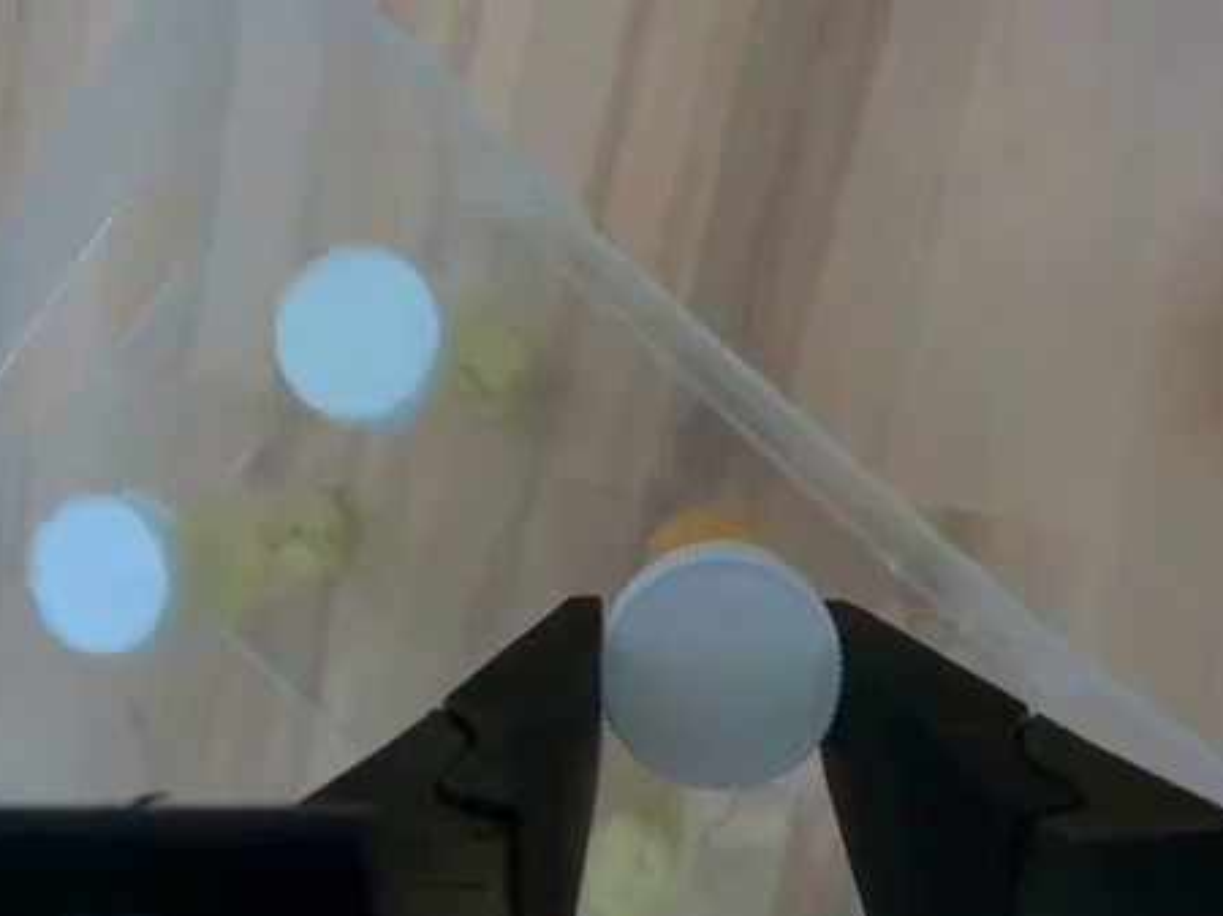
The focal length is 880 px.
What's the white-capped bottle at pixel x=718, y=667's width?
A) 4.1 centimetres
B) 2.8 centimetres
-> B) 2.8 centimetres
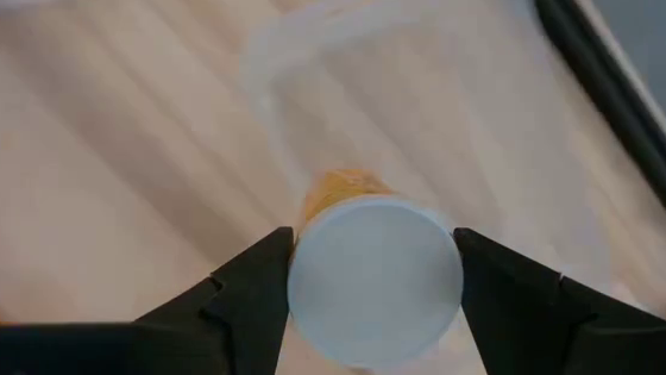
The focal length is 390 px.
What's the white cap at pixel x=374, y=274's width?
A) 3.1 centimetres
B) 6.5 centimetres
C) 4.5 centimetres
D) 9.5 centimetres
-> C) 4.5 centimetres
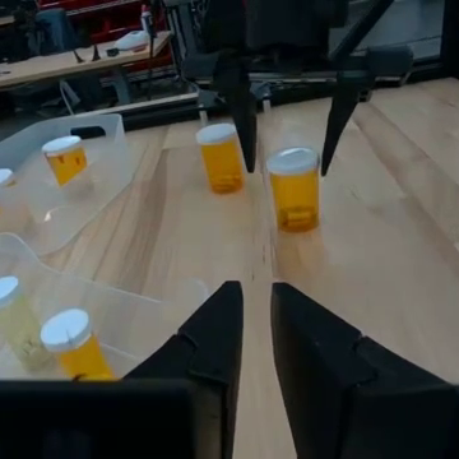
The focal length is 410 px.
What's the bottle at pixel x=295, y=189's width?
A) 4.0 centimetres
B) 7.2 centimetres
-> A) 4.0 centimetres
